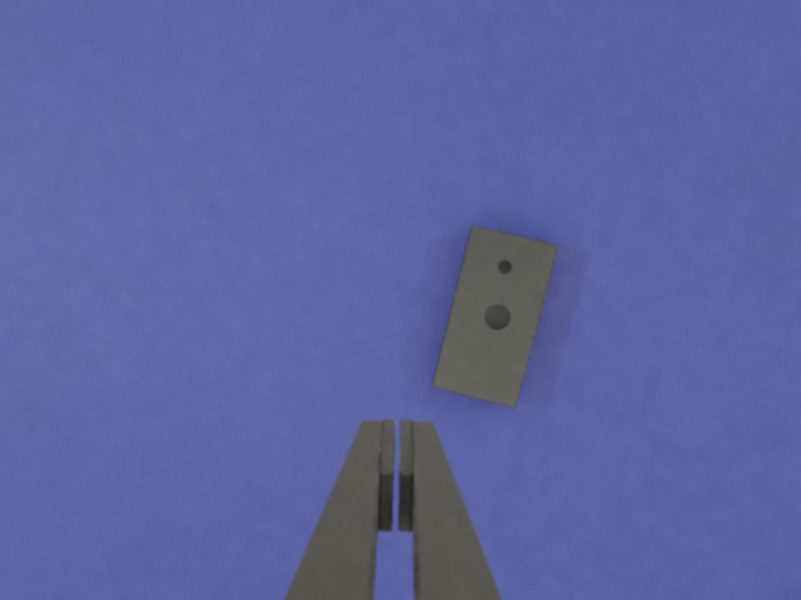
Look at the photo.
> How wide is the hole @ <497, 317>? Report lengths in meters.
0.010 m.
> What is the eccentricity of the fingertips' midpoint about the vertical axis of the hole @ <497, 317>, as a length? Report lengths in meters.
0.034 m.
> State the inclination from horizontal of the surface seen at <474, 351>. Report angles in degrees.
0 deg.
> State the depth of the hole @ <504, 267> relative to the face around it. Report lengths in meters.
0.005 m.
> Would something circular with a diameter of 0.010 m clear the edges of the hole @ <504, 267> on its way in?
No.
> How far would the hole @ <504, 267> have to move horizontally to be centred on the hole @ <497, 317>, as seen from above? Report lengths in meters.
0.020 m.
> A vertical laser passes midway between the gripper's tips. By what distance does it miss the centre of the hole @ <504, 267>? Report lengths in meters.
0.049 m.
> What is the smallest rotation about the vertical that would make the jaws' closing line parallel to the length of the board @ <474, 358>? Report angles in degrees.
78 deg.
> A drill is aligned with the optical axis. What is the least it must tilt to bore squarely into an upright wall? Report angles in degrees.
84 deg.
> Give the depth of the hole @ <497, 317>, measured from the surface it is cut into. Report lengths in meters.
0.006 m.
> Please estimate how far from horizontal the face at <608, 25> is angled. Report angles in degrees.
0 deg.
